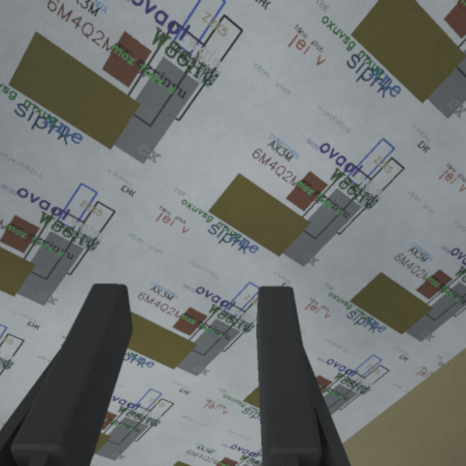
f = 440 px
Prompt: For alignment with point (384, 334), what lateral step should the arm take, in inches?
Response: right: 2.8 inches

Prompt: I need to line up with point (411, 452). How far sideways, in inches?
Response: right: 3.9 inches

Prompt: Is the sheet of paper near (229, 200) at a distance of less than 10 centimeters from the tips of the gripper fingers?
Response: yes

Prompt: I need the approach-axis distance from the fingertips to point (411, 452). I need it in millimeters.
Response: 59 millimeters

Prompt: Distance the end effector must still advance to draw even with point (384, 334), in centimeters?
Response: 5.5 centimeters

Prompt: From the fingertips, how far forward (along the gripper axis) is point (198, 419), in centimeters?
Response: 4.9 centimeters

